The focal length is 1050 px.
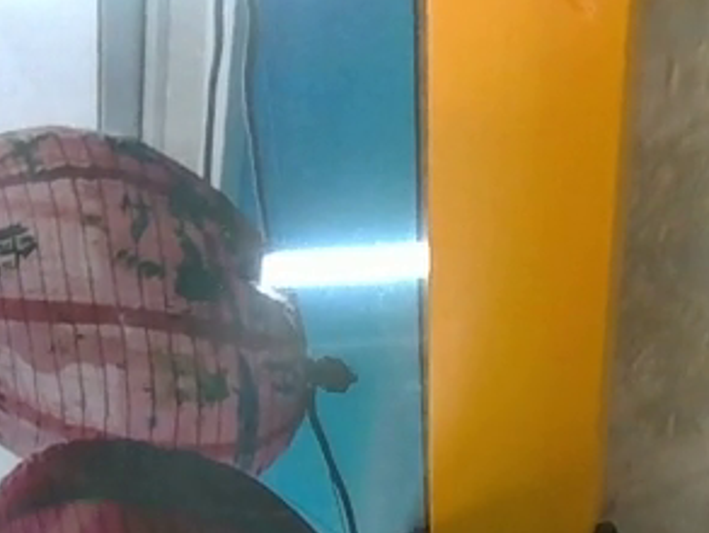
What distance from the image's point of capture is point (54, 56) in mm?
142

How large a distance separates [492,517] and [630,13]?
0.196 ft

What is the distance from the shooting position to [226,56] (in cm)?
13.4

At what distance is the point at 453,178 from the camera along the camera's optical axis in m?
0.111

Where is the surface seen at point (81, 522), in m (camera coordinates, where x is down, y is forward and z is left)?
(0.039, 0.164, 0.041)

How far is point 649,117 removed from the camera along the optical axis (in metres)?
0.122

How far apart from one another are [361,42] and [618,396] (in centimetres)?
5.5

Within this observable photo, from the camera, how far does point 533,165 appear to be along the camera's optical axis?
4.29 inches

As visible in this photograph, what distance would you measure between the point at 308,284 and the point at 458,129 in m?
0.039

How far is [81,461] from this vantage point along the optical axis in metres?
0.160

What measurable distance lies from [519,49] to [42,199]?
7.2cm

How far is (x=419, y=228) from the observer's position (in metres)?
0.133

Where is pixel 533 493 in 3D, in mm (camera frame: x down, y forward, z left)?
(27, 122, -21)

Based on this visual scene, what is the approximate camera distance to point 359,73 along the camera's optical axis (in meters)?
0.129

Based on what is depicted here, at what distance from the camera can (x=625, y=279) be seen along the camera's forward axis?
13.0 centimetres

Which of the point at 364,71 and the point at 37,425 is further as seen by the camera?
the point at 37,425

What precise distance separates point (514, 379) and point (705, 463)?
0.123ft

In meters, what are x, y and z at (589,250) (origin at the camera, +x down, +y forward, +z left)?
(-0.002, 0.111, -0.025)

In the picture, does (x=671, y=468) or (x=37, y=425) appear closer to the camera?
(x=671, y=468)
